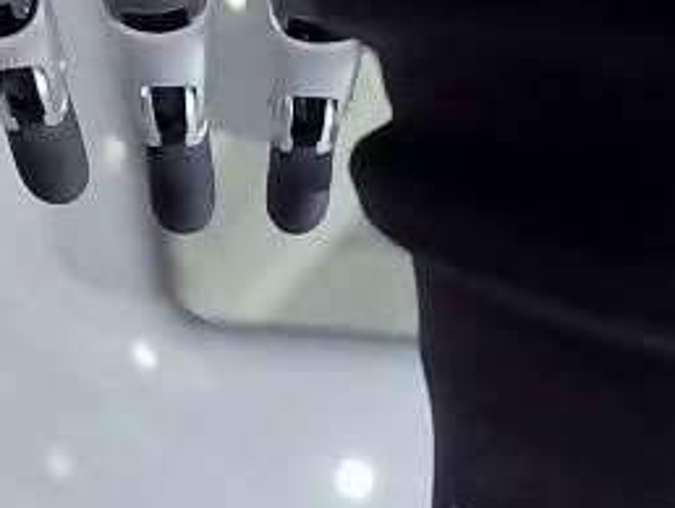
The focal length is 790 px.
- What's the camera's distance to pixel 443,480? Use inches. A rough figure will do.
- 3 inches
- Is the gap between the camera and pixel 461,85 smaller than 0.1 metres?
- yes
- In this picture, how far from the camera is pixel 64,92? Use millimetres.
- 152 millimetres
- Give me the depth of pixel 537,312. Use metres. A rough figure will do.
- 0.06 metres
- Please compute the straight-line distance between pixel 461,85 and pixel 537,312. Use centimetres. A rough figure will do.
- 2 centimetres
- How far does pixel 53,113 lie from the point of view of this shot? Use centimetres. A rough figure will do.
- 15 centimetres
